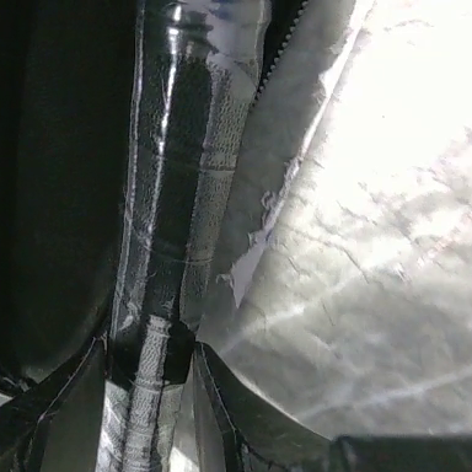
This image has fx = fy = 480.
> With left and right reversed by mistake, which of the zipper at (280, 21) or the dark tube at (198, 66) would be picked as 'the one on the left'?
the zipper
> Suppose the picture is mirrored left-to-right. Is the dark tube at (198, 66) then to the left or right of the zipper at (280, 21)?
right
